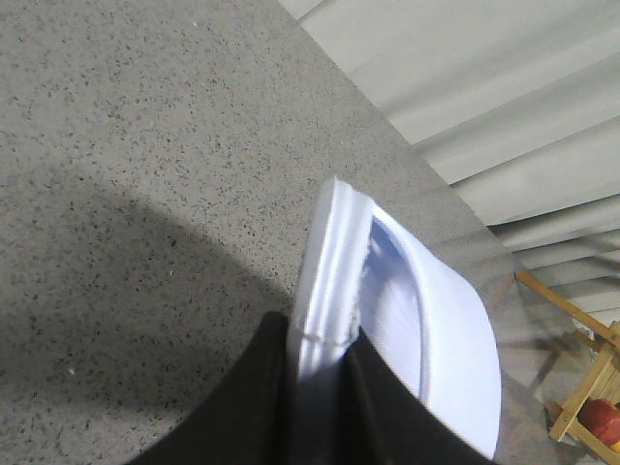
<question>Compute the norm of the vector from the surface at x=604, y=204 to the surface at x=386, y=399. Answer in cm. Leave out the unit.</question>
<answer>90.2</answer>
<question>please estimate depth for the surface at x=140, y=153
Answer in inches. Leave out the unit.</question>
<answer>11.3</answer>
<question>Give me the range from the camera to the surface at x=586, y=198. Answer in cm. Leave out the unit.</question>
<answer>78.2</answer>
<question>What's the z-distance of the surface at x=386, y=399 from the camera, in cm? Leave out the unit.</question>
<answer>7.8</answer>
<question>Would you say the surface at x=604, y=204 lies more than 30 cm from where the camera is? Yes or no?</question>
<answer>yes</answer>
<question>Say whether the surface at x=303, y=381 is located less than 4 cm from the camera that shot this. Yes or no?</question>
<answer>no</answer>
